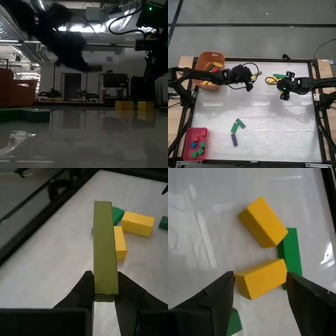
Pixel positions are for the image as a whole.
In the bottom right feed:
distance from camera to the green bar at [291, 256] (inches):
8.6
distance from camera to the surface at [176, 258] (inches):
6.4
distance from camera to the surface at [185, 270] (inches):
6.5
